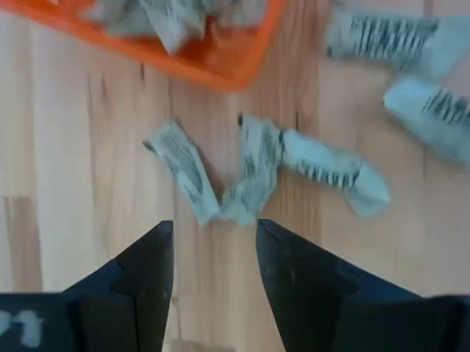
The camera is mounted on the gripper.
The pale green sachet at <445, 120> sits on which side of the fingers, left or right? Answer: right
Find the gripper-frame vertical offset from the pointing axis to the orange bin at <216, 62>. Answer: 5.6 cm up
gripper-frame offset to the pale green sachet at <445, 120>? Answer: 9.5 cm to the right, 3.4 cm up, 3.3 cm forward
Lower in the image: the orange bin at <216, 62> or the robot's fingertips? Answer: the robot's fingertips
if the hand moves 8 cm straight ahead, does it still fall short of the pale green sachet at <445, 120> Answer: no
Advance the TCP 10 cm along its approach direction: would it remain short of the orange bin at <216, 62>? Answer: no
